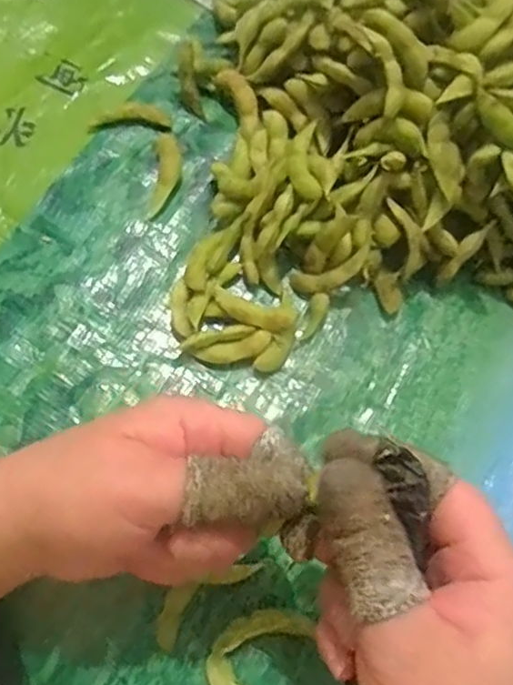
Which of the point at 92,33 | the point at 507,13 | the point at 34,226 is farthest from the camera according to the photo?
the point at 92,33

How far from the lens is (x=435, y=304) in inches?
14.23

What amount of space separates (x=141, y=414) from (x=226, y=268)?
141 mm

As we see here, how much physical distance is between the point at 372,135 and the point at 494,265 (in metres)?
0.098

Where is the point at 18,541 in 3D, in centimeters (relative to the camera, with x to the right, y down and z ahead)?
(-8.7, 7.3, 21.5)

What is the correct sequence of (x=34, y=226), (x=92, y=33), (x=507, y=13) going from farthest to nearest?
(x=92, y=33) → (x=34, y=226) → (x=507, y=13)

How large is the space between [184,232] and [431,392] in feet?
0.547

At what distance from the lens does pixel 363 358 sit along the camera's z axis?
34.5cm

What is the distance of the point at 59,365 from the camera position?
326 mm

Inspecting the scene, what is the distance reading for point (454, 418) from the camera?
0.336 m

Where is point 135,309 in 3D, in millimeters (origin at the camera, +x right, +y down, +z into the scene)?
(-68, -18, 344)

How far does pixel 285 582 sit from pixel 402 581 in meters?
0.118

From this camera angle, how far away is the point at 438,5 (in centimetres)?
33.7

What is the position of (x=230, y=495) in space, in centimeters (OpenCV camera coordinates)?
(-0.9, 5.3, 21.1)

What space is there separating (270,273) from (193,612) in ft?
0.609

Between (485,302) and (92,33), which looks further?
(92,33)

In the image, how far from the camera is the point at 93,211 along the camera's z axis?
364 millimetres

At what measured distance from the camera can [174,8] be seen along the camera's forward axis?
0.433 meters

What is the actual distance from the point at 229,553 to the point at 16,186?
0.261 meters

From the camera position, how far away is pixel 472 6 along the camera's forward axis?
33.5 cm

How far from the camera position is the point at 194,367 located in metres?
0.335

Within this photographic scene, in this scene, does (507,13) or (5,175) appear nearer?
(507,13)

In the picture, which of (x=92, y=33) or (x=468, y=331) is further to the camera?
(x=92, y=33)
